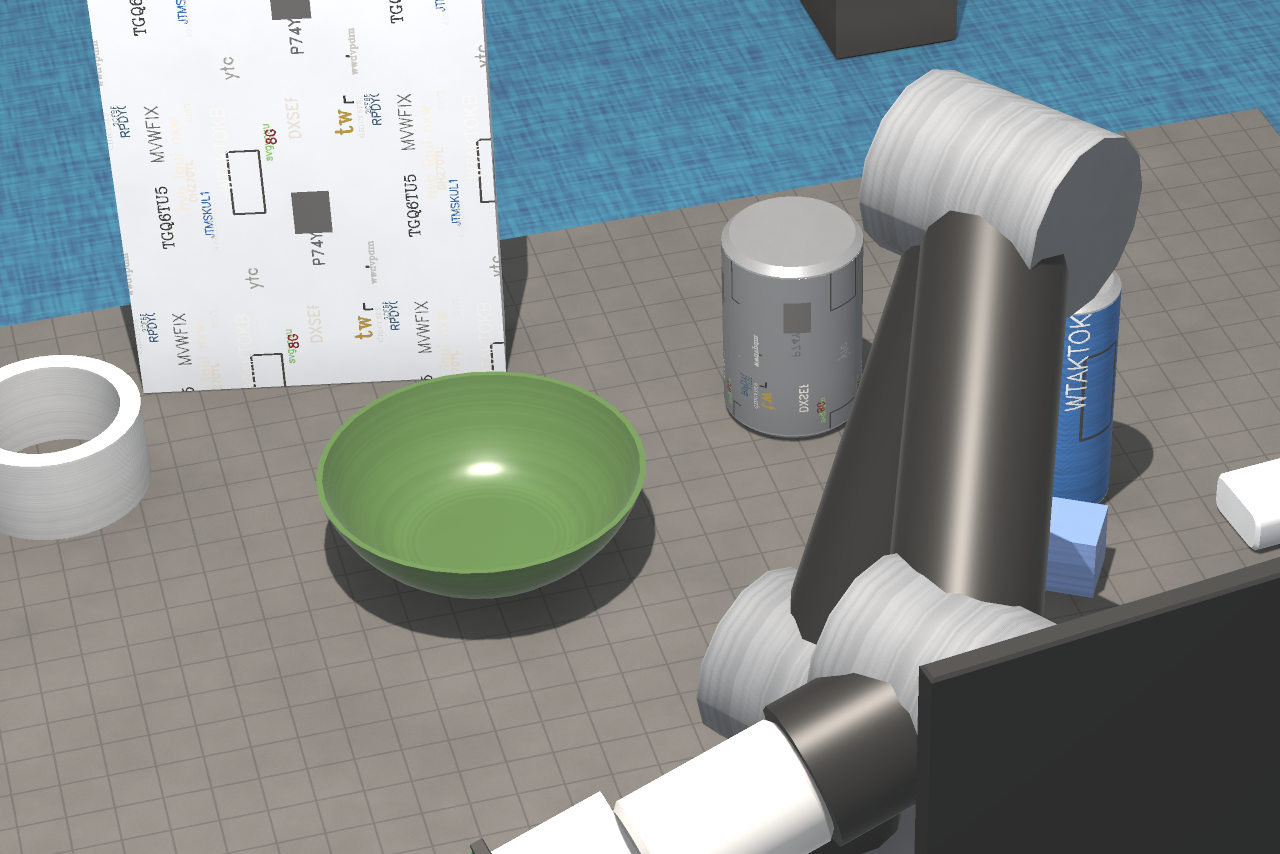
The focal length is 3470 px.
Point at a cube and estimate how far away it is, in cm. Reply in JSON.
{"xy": [1076, 546], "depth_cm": 171.5}
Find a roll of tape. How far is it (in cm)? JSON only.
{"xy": [80, 472], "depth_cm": 177.4}
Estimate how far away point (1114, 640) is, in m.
0.974
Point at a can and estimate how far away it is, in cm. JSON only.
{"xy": [792, 315], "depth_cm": 179.2}
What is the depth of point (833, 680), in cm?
134.8
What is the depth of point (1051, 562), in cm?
172.6
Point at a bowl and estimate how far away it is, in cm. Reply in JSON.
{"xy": [481, 482], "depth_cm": 181.2}
